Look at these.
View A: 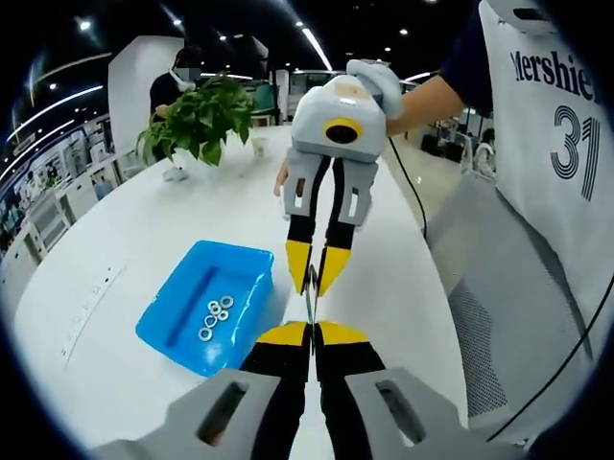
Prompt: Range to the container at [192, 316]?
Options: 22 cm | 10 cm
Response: 22 cm

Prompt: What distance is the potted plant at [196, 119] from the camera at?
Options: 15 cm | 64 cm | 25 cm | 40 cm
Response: 40 cm

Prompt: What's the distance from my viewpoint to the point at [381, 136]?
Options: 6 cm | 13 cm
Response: 13 cm

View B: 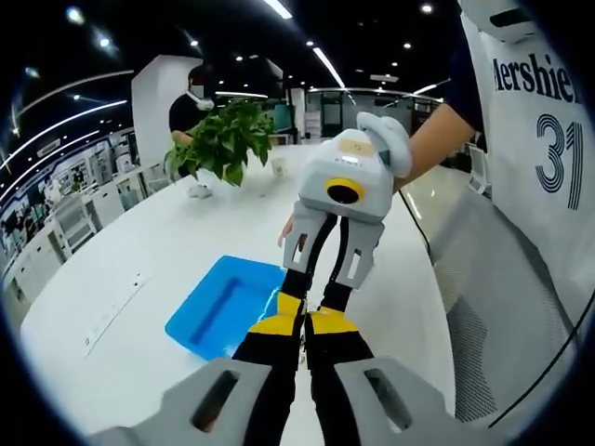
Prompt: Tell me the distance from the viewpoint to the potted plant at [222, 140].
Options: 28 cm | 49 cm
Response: 49 cm

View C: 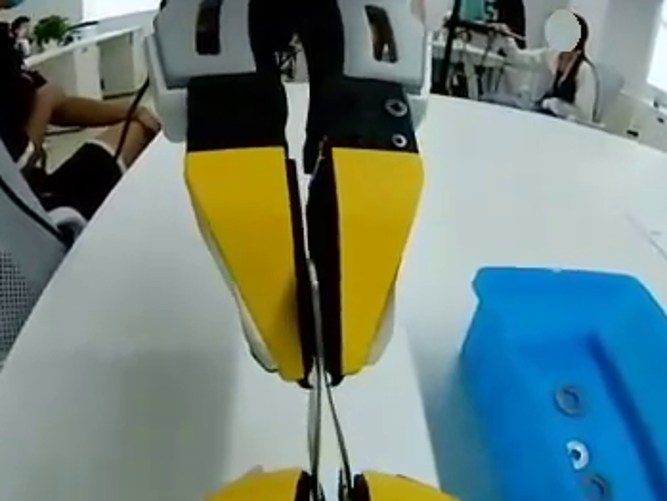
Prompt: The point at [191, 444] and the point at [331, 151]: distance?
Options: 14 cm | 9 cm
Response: 14 cm

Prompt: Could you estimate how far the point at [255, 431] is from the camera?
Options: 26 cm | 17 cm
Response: 17 cm

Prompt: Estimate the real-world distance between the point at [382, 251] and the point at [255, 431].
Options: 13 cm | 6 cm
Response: 13 cm

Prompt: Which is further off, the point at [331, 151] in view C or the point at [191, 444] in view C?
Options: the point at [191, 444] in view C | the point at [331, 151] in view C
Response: the point at [191, 444] in view C

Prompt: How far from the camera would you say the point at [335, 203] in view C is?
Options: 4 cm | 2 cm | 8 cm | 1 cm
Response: 8 cm

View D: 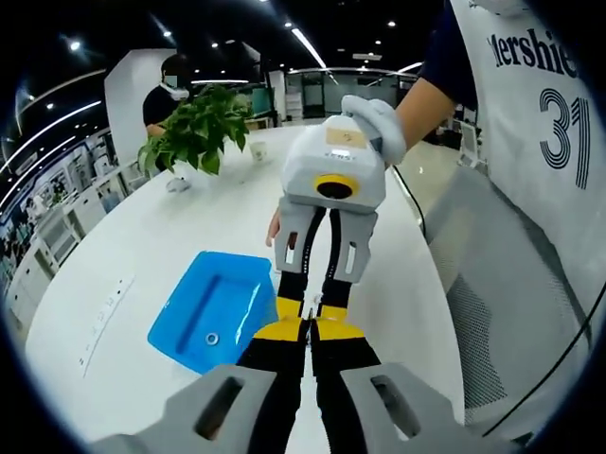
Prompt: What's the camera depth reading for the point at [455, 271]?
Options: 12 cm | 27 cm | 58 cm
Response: 27 cm

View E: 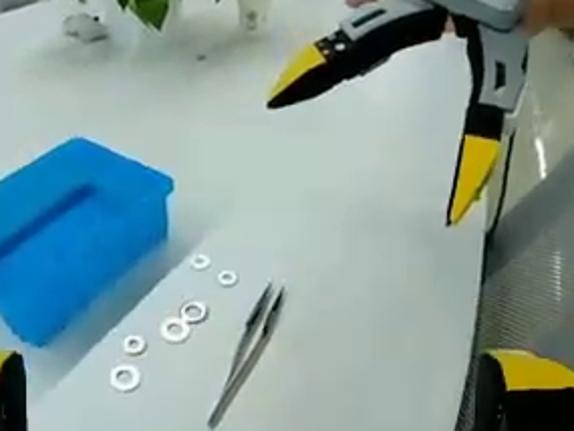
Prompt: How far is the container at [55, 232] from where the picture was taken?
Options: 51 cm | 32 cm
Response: 32 cm

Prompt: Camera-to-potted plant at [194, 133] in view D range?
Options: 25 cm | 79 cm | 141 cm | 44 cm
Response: 44 cm

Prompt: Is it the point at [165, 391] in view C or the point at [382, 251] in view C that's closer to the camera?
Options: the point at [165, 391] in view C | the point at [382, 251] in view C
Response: the point at [382, 251] in view C

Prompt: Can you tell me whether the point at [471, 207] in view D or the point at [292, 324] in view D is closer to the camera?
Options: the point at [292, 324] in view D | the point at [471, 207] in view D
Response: the point at [292, 324] in view D

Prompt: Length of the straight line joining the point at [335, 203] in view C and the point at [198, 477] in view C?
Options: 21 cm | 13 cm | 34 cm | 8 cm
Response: 13 cm

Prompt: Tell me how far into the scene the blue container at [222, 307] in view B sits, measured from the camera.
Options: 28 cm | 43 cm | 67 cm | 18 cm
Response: 28 cm

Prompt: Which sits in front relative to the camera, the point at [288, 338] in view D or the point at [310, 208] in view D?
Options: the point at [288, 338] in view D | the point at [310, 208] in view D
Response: the point at [288, 338] in view D

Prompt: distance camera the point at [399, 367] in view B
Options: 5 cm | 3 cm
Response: 5 cm

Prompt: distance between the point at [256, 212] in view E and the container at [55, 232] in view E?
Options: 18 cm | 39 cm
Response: 18 cm

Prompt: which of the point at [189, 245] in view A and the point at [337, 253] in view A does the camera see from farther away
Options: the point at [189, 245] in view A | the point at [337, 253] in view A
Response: the point at [189, 245] in view A

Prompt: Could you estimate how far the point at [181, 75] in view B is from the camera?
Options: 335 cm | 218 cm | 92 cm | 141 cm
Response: 218 cm

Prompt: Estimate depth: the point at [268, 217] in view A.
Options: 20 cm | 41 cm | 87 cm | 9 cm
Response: 41 cm

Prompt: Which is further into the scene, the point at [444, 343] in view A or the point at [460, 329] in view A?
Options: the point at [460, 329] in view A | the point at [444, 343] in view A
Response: the point at [460, 329] in view A

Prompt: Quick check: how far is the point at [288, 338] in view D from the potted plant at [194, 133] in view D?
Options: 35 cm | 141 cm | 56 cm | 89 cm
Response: 56 cm

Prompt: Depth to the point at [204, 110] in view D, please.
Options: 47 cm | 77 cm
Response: 47 cm

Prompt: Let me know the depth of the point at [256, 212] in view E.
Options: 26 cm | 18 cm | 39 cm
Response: 39 cm

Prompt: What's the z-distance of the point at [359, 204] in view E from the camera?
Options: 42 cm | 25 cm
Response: 42 cm

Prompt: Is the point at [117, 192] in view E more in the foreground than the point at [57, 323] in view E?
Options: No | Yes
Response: No

